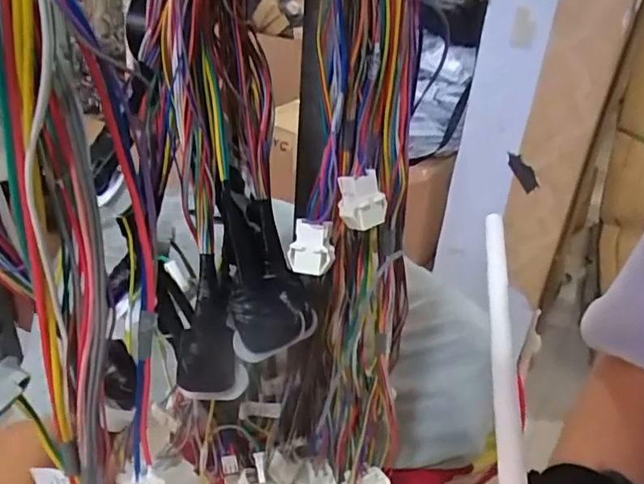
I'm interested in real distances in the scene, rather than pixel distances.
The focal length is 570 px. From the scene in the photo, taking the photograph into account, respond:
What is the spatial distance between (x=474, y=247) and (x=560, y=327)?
28.50 inches

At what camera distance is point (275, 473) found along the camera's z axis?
0.454 metres

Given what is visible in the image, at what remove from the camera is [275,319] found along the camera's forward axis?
333 mm

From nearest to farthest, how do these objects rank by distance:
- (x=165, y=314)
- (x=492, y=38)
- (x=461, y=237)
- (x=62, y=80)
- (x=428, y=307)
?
(x=62, y=80)
(x=165, y=314)
(x=428, y=307)
(x=492, y=38)
(x=461, y=237)

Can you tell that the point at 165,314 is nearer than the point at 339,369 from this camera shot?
Yes

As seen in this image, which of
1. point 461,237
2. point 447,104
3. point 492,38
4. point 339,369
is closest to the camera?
point 339,369

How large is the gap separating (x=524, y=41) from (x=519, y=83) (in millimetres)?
90

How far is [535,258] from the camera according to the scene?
1368mm

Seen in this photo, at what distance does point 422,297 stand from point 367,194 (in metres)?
0.390

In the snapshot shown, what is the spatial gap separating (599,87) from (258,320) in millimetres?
1152

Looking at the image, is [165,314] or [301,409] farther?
[301,409]

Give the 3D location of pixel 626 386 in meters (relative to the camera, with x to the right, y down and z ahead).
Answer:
(0.188, 0.089, 0.355)

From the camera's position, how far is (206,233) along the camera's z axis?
0.341 metres

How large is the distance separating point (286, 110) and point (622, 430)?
125.1 cm

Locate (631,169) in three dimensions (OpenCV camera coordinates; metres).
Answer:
(0.723, -0.168, 1.350)

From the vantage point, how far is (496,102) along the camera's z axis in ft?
4.294

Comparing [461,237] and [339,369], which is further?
[461,237]

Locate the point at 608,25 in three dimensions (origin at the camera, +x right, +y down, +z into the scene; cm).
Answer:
(56.9, -42.9, 114.7)

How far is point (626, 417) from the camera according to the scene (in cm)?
34.2

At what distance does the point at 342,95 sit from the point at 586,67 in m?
1.051

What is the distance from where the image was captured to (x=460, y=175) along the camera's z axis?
1.382m

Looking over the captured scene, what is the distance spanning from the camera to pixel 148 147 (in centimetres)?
35.6

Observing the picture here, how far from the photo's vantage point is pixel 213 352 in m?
0.343
